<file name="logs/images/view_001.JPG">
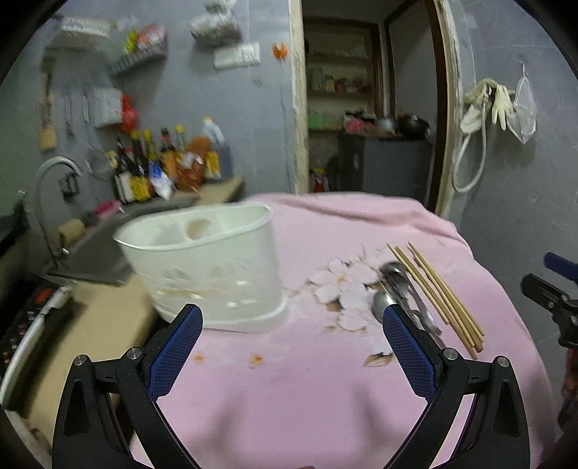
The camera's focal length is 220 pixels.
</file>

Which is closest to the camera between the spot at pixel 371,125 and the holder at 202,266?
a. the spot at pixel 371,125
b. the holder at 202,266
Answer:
b.
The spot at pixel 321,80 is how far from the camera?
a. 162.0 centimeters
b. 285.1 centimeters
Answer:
a.
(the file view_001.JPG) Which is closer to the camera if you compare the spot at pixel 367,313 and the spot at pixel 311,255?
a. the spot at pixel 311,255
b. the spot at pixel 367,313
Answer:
b.
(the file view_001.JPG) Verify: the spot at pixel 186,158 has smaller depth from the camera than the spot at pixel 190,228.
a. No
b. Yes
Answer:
a.
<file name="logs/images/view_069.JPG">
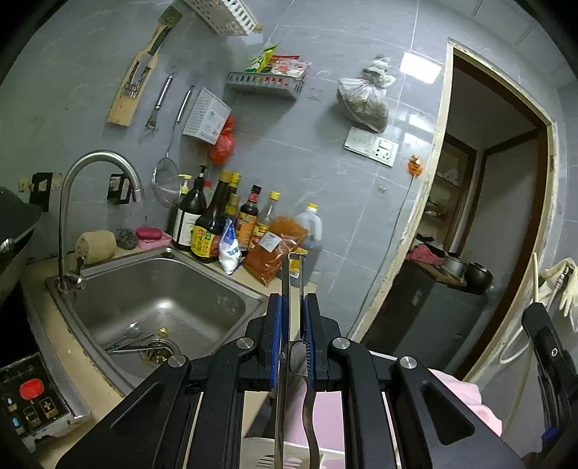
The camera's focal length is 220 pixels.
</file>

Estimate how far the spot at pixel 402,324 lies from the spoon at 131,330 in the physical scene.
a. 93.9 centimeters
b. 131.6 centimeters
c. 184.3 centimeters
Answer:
b.
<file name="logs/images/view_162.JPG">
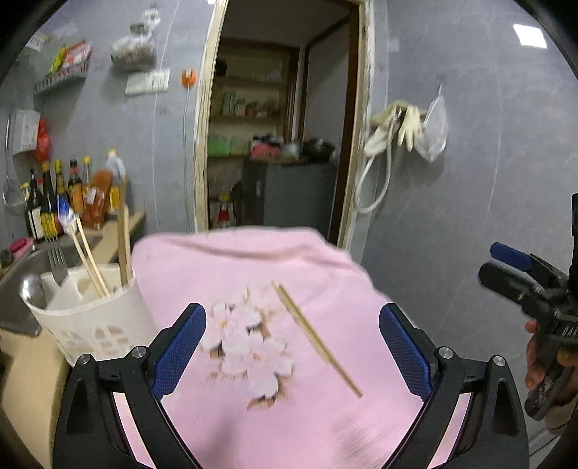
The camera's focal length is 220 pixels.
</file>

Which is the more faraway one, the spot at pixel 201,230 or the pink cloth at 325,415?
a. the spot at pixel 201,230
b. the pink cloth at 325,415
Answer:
a.
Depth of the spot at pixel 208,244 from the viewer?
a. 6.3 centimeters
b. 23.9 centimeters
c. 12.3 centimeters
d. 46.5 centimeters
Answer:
d.
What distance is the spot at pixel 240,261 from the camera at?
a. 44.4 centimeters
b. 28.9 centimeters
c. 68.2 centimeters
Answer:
a.
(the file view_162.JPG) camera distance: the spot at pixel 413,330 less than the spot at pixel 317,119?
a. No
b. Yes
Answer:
b.
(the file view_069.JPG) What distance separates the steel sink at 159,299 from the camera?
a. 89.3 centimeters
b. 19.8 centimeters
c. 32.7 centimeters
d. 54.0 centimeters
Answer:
d.
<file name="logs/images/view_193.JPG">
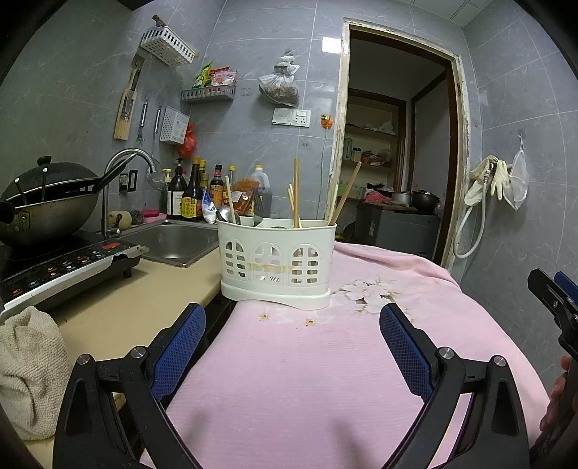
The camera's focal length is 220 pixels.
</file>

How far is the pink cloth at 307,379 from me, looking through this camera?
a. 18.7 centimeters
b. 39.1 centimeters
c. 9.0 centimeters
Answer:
a.
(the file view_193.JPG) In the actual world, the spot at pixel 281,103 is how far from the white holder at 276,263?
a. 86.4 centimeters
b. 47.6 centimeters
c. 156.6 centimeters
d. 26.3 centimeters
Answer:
a.
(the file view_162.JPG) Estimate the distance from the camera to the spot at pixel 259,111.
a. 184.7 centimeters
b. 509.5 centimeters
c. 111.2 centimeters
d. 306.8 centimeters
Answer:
a.
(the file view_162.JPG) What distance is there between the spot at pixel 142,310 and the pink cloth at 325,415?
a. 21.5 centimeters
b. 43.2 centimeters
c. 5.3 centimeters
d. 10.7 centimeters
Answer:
a.
